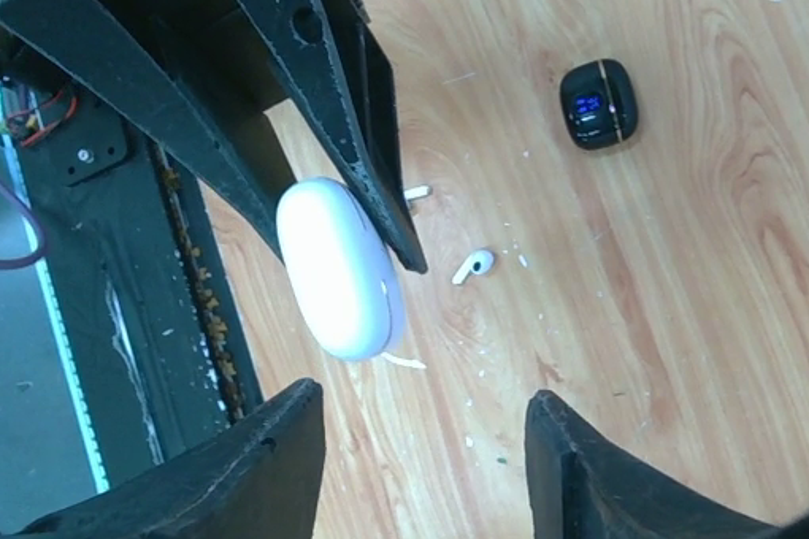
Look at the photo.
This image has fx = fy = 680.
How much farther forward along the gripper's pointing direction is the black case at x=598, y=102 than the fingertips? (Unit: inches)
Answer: 11.2 inches
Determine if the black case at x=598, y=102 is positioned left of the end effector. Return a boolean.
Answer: false
